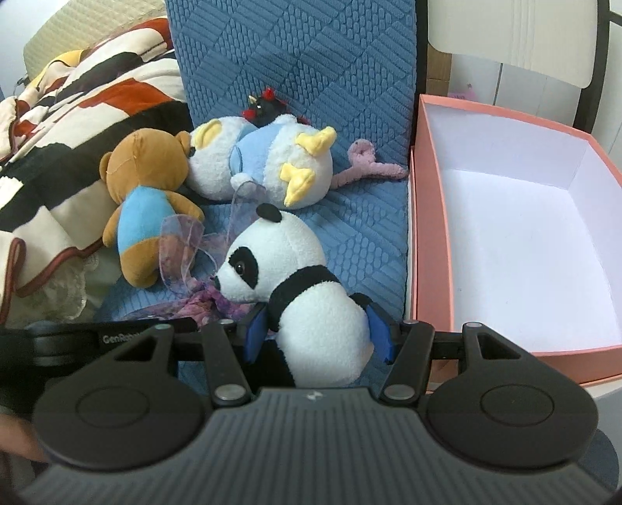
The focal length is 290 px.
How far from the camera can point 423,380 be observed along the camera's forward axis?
6.2 cm

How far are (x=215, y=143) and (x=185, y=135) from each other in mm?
53

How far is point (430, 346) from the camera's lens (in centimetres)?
7.8

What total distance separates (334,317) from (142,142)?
12.38 inches

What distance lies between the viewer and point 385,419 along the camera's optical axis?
4.8 cm

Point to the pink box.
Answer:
[430, 249]

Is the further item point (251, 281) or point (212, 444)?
point (251, 281)

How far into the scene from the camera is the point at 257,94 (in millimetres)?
387

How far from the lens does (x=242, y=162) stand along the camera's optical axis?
336 millimetres

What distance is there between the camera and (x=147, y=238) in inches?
10.37

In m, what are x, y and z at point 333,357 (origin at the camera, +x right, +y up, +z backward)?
(0.007, -0.048, -0.111)

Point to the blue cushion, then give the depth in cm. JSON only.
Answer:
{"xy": [362, 241], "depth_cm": 33.1}

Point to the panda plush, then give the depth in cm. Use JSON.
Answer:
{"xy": [296, 288], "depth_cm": 12.4}

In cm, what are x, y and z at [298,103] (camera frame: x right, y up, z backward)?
(-2.5, 19.9, -38.2)

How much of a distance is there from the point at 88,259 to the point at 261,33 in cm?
37.5

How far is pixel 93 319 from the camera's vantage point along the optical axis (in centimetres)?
28.8

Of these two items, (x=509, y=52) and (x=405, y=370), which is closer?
(x=405, y=370)

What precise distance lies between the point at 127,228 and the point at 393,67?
0.36m

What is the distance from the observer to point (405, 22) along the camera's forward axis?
0.838 feet

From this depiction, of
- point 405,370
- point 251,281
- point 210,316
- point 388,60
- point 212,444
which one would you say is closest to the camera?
point 212,444
